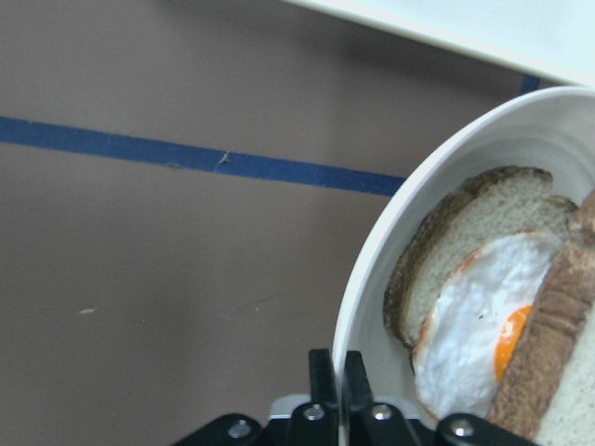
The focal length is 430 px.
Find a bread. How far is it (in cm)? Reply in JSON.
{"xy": [507, 200], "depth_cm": 18.7}
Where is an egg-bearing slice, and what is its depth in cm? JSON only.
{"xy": [471, 327], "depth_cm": 18.4}
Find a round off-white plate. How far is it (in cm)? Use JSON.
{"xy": [544, 129], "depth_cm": 18.6}
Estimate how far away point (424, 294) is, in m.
0.19
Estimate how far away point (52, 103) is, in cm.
16.7
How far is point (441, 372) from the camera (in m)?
0.18
